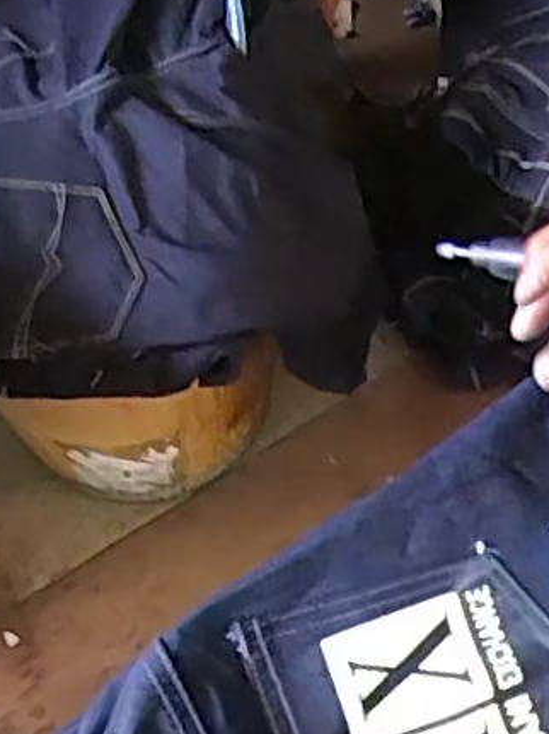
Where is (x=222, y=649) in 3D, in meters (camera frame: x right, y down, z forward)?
(-0.019, 0.105, 0.378)

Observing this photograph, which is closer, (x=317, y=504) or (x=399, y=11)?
(x=317, y=504)

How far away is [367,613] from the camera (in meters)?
0.392

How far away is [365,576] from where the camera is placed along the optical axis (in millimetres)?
399

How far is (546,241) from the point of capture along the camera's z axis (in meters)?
0.425

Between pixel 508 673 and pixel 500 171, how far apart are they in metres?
0.855

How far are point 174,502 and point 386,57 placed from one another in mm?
875

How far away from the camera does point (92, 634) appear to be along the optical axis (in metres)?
1.309

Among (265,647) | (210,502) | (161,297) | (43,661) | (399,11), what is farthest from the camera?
(399,11)

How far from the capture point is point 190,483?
1.376 meters

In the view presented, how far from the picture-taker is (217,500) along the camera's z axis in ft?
4.758

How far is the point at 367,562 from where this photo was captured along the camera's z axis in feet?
1.314

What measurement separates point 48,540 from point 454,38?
103.9 centimetres

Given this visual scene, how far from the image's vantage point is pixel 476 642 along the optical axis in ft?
1.309

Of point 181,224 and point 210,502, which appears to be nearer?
point 181,224

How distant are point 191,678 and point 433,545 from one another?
0.109 metres

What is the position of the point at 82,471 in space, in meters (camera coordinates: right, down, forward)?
(-0.241, 0.132, 1.279)

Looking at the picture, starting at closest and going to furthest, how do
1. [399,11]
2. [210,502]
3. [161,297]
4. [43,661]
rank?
[161,297]
[43,661]
[210,502]
[399,11]

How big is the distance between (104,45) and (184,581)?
2.556 feet

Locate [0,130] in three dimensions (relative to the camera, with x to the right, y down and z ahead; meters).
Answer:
(-0.230, -0.198, 0.865)

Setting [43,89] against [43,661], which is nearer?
[43,89]

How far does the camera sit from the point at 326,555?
397 millimetres

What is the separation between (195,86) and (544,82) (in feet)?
1.646
